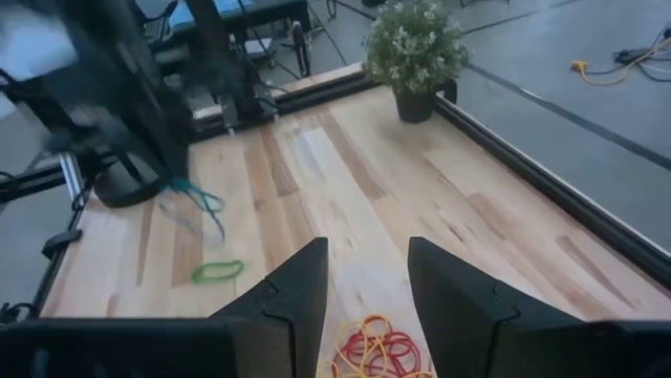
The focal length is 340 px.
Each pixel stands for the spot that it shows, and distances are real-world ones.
A straight line from the point at <571, 308> to the point at <604, 150> would be 190.0 cm long.
In this photo, of the point at <571, 308> and the point at <604, 150>, the more distant one is the point at <604, 150>.
Of the two, the point at <296, 359> and the point at <137, 269>, the one nearest the camera is the point at <296, 359>.
In this image, the depth of the point at <347, 246> is roughly 47.6 cm.
